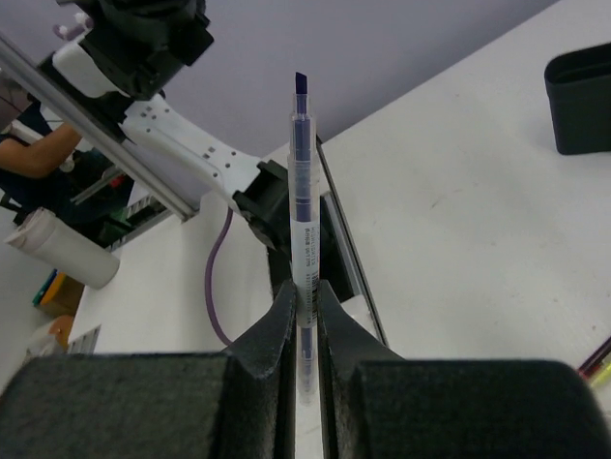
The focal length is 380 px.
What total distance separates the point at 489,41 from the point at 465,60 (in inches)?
3.41

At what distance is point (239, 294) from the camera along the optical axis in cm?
56.8

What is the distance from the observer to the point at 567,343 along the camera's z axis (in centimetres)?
31.7

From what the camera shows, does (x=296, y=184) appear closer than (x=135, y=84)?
Yes

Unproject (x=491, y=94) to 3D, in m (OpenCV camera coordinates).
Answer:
(0.270, -0.195, 0.545)

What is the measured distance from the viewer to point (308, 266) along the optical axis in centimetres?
13.5

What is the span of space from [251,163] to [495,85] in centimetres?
38.3

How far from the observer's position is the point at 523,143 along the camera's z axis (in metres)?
0.465

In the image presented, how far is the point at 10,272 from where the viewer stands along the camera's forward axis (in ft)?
7.085

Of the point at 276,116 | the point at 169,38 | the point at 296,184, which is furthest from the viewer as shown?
the point at 276,116

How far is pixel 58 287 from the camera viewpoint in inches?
83.90

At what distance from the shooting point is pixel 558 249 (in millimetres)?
368

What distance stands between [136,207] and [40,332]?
155.8cm

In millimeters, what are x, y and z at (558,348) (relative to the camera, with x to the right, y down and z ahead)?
(218, 102, 319)

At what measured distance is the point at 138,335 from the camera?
0.645 metres

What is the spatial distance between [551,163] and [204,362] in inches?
19.62

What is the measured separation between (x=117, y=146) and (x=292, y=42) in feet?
1.147

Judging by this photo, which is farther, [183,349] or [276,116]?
[276,116]

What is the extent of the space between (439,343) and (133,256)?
0.673 m

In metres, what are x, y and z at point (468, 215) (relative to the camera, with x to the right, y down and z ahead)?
(0.193, -0.017, 0.447)

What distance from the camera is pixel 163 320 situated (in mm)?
630

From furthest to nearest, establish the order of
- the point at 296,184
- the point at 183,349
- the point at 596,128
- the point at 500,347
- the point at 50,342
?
the point at 50,342
the point at 183,349
the point at 596,128
the point at 500,347
the point at 296,184

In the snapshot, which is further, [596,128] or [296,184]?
[596,128]
